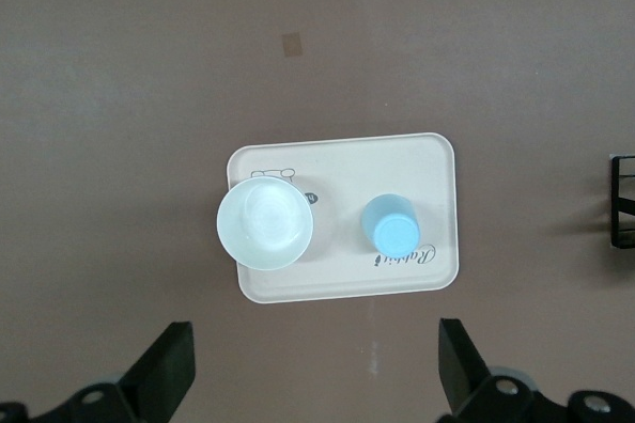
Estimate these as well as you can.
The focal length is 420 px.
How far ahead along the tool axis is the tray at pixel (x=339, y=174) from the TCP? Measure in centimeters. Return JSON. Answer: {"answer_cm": 40.3}
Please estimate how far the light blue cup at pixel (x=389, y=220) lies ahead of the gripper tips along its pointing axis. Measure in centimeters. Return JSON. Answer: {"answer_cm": 32.1}
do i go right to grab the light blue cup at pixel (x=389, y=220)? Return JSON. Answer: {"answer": true}
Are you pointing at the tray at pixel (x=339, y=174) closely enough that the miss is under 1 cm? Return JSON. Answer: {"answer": false}
